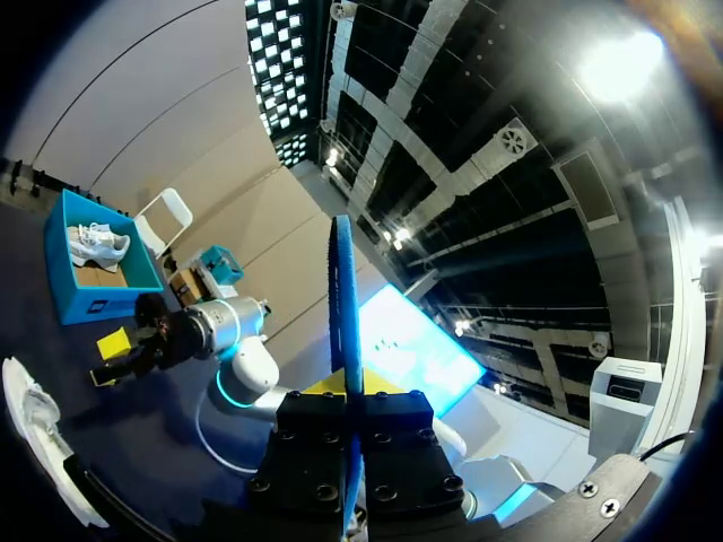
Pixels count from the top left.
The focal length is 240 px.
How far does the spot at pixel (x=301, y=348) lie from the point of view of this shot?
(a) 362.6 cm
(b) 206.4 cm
b

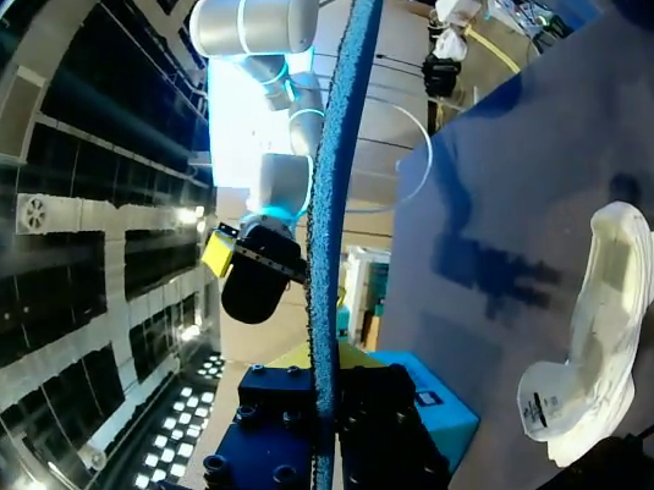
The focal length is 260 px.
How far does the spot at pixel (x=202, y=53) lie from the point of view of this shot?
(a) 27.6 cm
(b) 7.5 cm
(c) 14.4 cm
a

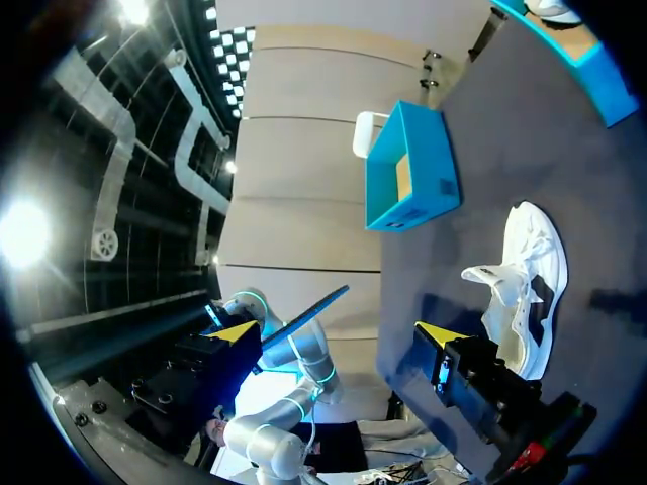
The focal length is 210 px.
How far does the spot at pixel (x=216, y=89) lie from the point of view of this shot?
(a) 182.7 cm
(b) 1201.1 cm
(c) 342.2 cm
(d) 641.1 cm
c

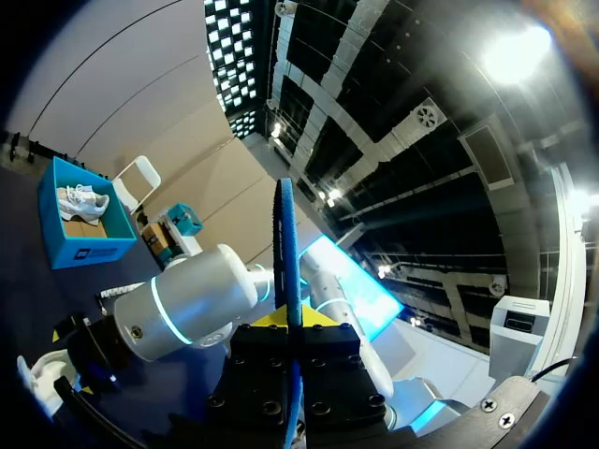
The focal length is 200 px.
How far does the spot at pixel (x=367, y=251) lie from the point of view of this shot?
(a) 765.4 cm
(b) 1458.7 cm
a

